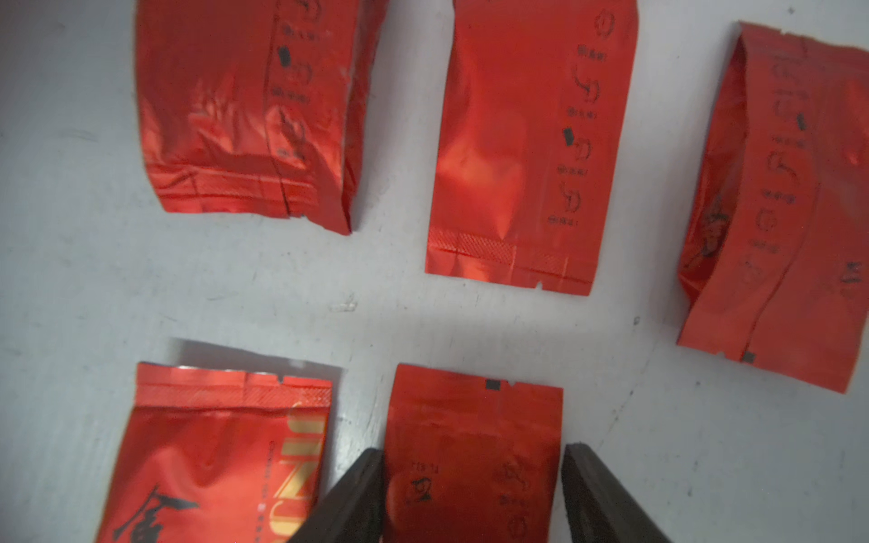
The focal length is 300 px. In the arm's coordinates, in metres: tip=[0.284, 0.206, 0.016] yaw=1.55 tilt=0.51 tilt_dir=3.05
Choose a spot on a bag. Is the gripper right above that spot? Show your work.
Bag: pixel (251, 74)
Going straight down, the gripper lands at: (465, 456)
Offset right in the image: about -0.059 m
Offset up in the image: about 0.101 m
Image right, in the arm's axes = (cos(yaw), sin(yaw)) = (cos(1.55), sin(1.55)) = (0.021, 1.000)
Image up, in the arm's axes = (-sin(yaw), cos(yaw)) = (-1.000, 0.021)
Move = offset right * image right + offset up * image up = -0.059 * (0.021, 1.000) + 0.101 * (-1.000, 0.021) = (-0.102, -0.057) m
Target = tip + move = (0.284, 0.206) + (-0.102, -0.057) = (0.182, 0.149) m
Length of the move = sqrt((-0.102)^2 + (-0.057)^2) = 0.117 m
Lined up (within 0.02 m)? 0.117 >= 0.02, so no
